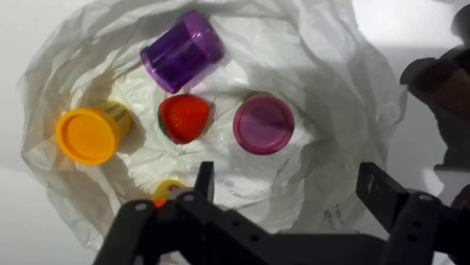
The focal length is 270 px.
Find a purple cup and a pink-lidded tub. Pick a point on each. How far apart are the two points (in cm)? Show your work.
Purple cup: pixel (183, 53), depth ≈ 21.7 cm
Pink-lidded tub: pixel (264, 124), depth ≈ 22.6 cm
Difference across the image ≈ 8.7 cm
Depth difference = 22.6 - 21.7 = 0.9 cm
Distance = sqrt(difference across the image^2 + depth difference^2) = sqrt(8.7^2 + 0.9^2) = 8.7 cm
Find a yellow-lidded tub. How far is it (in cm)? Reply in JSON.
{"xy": [86, 136], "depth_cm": 23.3}
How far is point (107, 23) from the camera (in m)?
0.186
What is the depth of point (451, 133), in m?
0.279
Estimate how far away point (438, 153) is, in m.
0.288
